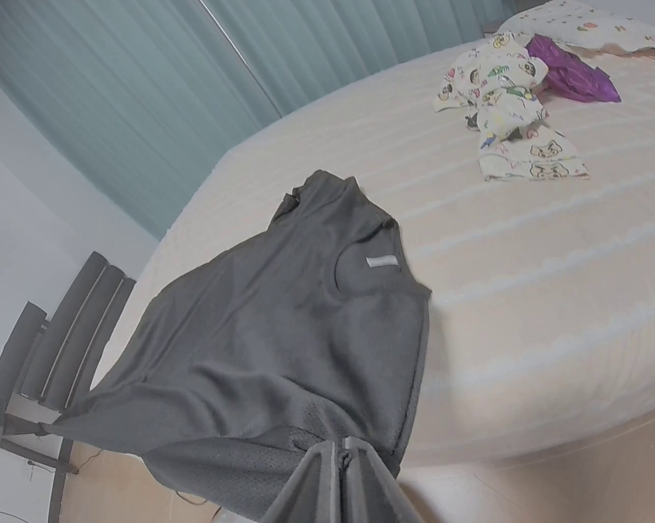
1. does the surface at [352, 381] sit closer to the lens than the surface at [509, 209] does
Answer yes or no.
Yes.
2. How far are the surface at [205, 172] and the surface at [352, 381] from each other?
211.4 centimetres.
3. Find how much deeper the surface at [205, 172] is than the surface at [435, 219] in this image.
159.6 centimetres.
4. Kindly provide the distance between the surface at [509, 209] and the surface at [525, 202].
2.5 centimetres.
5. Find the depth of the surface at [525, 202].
27.4 centimetres.
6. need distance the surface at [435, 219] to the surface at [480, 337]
17.0 centimetres.
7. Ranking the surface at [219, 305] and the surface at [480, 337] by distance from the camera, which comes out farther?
The surface at [219, 305].
